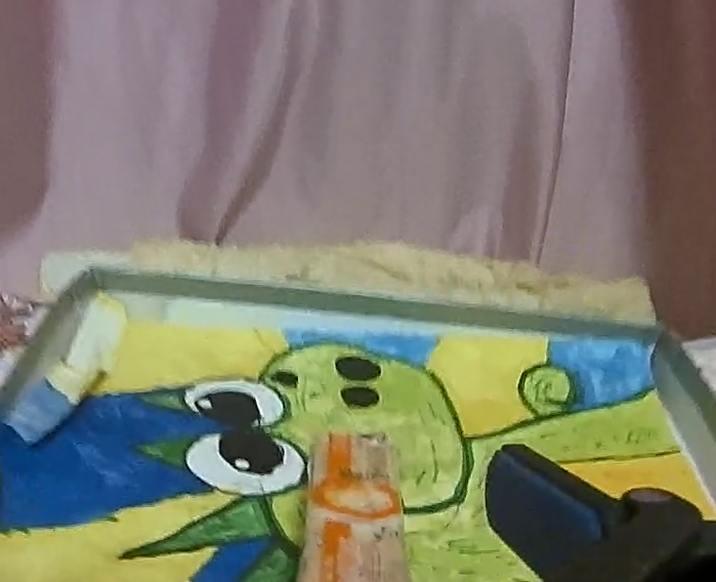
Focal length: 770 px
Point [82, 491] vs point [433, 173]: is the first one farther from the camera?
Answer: No
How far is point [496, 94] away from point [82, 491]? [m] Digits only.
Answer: 0.376
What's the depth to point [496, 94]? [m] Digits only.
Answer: 0.516
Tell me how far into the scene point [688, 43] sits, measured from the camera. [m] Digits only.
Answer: 0.509
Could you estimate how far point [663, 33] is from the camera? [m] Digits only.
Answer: 0.517
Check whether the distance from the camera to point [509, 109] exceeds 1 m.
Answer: No
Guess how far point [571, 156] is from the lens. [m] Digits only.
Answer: 0.552
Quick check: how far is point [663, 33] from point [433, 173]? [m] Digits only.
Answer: 0.209
